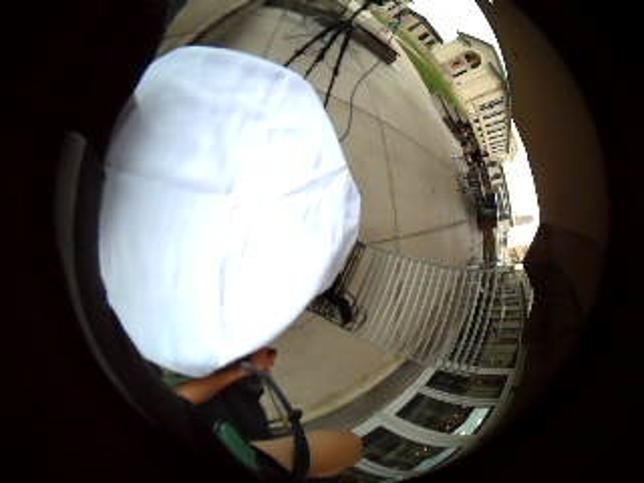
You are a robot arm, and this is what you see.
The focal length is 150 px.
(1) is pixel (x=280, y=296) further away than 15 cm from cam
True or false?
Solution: True.
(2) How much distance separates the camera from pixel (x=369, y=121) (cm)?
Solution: The camera is 150.6 cm from pixel (x=369, y=121).
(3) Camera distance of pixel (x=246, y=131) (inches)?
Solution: Close to 9.5 in.
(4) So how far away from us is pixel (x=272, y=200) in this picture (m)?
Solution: Somewhere near 0.270 m.
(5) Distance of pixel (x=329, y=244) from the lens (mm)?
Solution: Its depth is about 321 mm.
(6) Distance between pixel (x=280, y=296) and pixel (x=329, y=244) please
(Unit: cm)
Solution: Looks like 14.3 cm.
